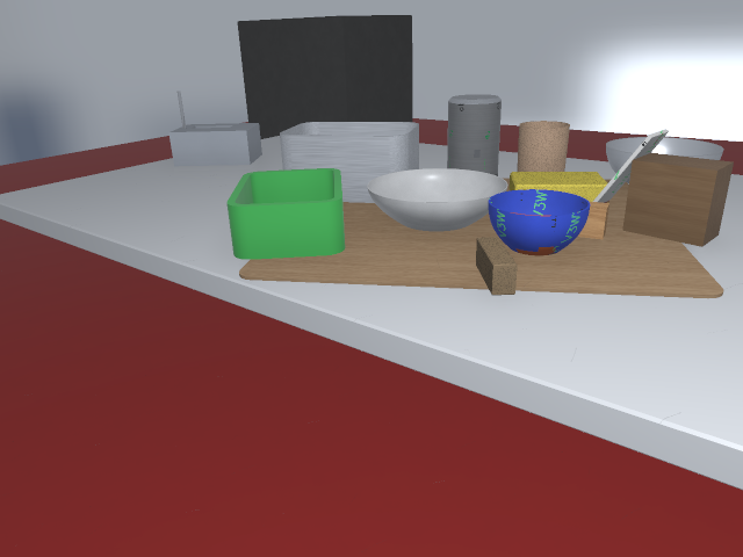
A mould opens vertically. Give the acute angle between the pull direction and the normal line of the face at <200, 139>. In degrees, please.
roughly 90 deg

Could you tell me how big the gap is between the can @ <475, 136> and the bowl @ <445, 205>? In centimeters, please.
roughly 2.2 centimetres

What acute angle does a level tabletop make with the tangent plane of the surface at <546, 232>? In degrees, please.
roughly 75 deg

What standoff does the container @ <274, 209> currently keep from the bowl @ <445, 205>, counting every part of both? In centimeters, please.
roughly 2.9 centimetres

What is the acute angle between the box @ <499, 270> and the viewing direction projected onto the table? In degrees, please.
roughly 1 deg

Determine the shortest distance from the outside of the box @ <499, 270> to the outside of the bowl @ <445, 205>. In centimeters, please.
roughly 6.9 centimetres

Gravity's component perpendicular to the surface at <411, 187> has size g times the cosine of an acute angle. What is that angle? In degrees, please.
roughly 50 deg

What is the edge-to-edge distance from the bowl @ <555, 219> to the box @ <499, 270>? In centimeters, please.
roughly 1.9 centimetres

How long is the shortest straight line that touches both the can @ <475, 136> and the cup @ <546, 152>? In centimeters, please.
roughly 3.2 centimetres

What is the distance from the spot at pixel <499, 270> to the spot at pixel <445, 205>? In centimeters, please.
roughly 13.8 centimetres

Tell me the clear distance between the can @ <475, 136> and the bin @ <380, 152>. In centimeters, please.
roughly 4.2 centimetres

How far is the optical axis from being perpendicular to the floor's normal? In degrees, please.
roughly 23 deg

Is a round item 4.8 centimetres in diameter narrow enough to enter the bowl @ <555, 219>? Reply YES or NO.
YES

